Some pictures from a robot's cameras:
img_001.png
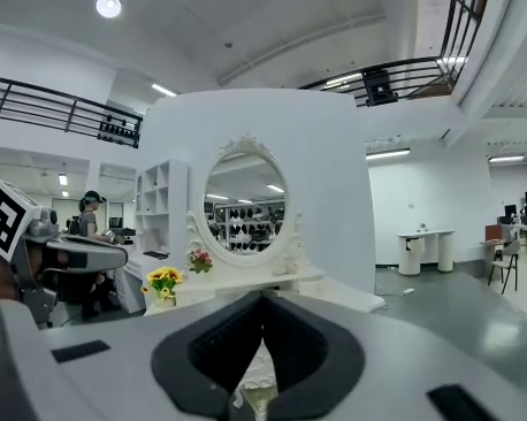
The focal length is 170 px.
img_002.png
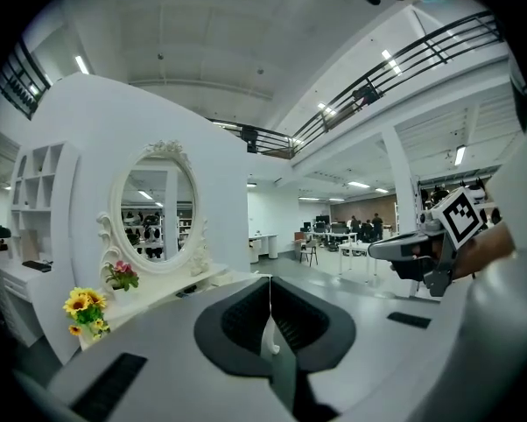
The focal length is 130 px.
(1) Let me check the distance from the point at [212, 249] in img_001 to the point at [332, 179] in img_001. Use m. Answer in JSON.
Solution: {"value_m": 0.89}
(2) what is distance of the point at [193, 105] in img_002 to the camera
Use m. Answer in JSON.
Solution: {"value_m": 4.01}
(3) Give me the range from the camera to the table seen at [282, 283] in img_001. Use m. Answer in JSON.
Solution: {"value_m": 0.84}
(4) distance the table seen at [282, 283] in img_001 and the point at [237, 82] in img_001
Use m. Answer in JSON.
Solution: {"value_m": 6.18}
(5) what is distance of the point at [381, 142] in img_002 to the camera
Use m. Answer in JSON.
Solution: {"value_m": 1.69}
